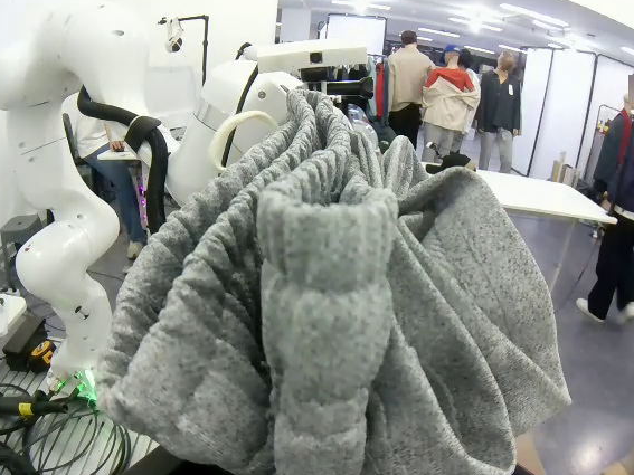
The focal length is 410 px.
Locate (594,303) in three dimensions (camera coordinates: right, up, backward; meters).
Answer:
(1.864, -0.421, -2.271)

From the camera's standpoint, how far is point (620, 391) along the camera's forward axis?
5.467ft

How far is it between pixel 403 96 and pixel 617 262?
2483 mm

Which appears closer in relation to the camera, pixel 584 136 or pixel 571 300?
pixel 571 300

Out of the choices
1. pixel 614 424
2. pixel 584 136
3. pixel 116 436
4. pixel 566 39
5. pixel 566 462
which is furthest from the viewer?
pixel 566 39

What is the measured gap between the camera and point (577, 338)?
83.04 inches

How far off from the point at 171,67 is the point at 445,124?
2502 mm

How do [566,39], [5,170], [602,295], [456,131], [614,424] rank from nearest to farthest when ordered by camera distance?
[614,424] → [602,295] → [5,170] → [456,131] → [566,39]

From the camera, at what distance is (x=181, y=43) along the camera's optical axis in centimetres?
220.9

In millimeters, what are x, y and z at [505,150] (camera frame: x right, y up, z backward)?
(1998, 950, -3955)

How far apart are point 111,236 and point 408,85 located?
3541 mm

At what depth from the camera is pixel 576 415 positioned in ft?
5.11

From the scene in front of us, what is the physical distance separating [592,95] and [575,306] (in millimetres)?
3179

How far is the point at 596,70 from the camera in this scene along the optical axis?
12.678 ft

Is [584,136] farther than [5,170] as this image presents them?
Yes

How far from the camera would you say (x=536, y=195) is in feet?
6.25

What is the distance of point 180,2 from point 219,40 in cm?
58.6

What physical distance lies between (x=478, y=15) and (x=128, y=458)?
247.95 inches

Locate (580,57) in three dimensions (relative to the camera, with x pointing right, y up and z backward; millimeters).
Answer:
(3359, 2384, -4108)

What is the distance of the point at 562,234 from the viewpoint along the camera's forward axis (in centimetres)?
362.5

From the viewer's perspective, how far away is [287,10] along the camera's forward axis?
20.176 feet

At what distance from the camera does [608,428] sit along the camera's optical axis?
1.45 meters

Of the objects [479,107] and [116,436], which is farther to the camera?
[479,107]
